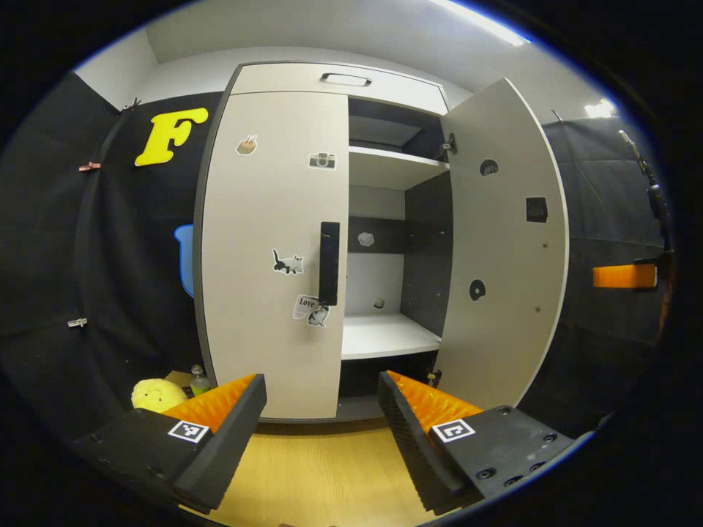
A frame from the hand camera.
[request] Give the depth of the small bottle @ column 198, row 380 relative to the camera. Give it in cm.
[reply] 47.5 centimetres
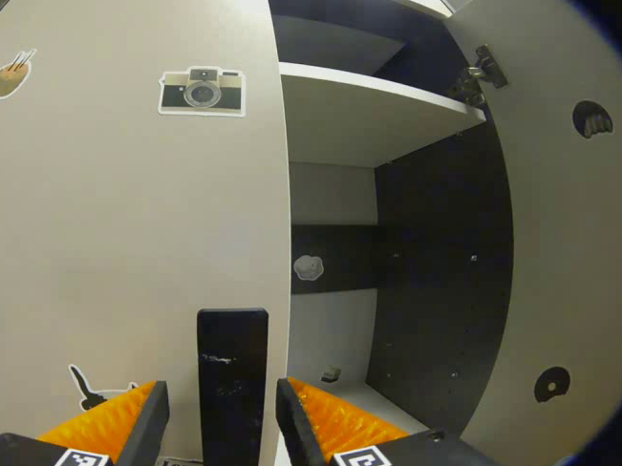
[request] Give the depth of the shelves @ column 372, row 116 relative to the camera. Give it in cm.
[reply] 28.7 centimetres
